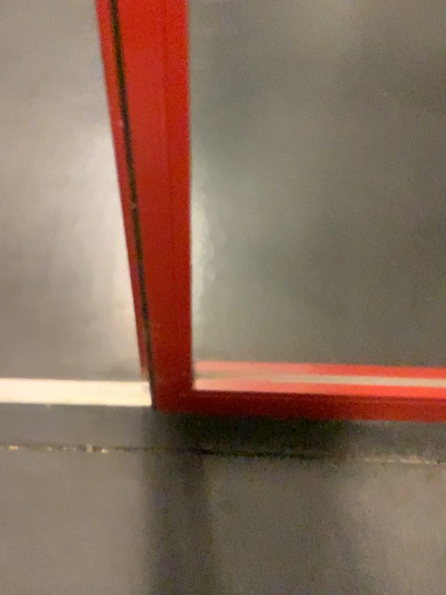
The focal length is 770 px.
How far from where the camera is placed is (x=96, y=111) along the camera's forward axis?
5.72 feet

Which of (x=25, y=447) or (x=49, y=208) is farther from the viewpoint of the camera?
(x=49, y=208)

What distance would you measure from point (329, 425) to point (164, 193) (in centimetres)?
63

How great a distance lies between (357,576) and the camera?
3.92ft

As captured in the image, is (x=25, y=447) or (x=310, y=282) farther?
(x=310, y=282)

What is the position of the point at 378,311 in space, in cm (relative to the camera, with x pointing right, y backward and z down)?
(29, -147, 3)

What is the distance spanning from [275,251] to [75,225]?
16.1 inches

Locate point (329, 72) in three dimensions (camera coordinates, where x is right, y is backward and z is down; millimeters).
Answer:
(259, -1863, -550)

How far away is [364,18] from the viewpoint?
1.99m

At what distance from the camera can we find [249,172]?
1664 mm

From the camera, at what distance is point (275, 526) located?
1.23 m

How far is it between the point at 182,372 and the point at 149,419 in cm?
19

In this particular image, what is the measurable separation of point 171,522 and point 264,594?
6.9 inches

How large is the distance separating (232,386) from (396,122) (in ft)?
2.77

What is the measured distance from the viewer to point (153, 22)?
2.14 feet

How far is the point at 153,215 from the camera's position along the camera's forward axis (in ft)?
2.89

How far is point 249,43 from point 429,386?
1.05 meters

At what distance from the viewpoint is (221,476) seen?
1278 mm

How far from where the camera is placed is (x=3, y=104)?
1.75 meters

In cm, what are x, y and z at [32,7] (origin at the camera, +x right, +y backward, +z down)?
(-50, -196, -76)
